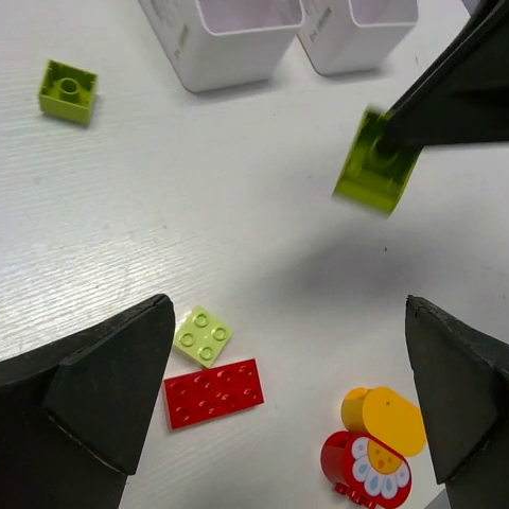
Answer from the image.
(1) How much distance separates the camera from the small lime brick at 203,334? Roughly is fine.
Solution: 28 centimeters
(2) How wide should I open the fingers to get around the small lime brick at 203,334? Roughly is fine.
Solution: 3 centimeters
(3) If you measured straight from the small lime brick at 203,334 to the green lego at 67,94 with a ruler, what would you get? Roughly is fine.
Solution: 19 centimeters
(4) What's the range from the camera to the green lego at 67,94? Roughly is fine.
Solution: 29 centimeters
